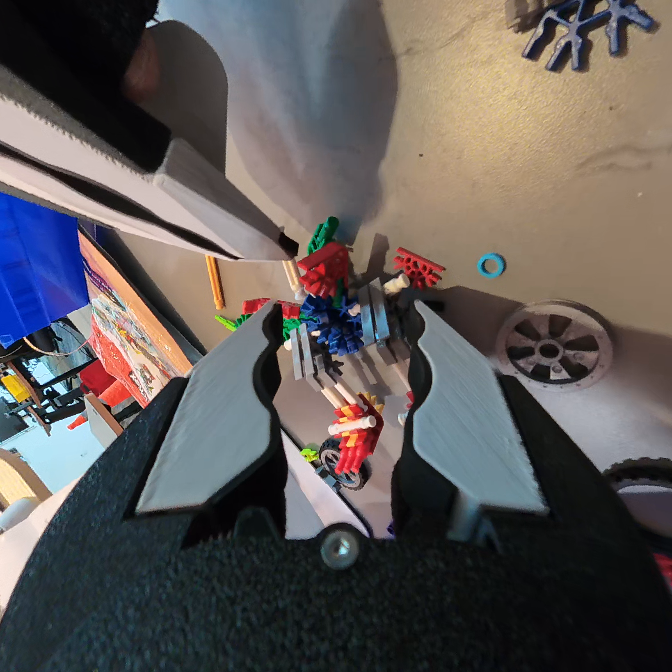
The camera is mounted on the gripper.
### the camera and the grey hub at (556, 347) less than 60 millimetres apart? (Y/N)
N

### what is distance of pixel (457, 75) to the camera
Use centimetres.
It's roughly 10.8 centimetres from the lens.

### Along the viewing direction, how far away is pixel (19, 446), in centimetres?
About 421.1 centimetres.

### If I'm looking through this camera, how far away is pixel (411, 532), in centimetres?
Pixel (411, 532) sits about 5.6 centimetres away.

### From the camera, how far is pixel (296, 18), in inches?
Its depth is about 5.1 inches.

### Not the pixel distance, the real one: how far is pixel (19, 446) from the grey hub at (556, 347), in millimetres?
About 5865 millimetres apart.

